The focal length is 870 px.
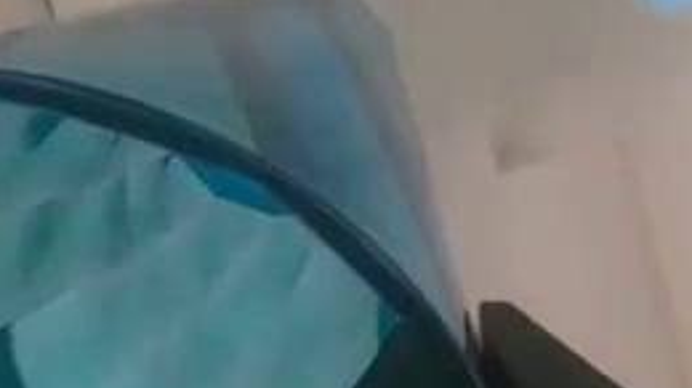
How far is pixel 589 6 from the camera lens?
262 millimetres

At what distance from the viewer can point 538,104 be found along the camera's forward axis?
0.31 m

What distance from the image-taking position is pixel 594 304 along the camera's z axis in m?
0.32

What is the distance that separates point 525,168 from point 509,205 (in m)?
0.01

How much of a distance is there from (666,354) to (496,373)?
0.26 metres

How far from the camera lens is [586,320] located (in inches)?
12.86

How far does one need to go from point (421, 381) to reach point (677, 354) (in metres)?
0.27

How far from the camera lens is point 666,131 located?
0.30 metres

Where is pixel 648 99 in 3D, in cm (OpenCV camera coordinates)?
(10.5, -3.3, 30.0)

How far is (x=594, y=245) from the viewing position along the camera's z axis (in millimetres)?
318

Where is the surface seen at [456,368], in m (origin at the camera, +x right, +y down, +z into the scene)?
(0.011, 0.017, 0.086)

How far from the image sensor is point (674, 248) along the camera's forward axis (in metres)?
0.31

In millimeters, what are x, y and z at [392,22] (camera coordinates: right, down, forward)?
(15, -53, 273)

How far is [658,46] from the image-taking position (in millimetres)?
294

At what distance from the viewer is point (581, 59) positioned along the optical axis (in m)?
0.30
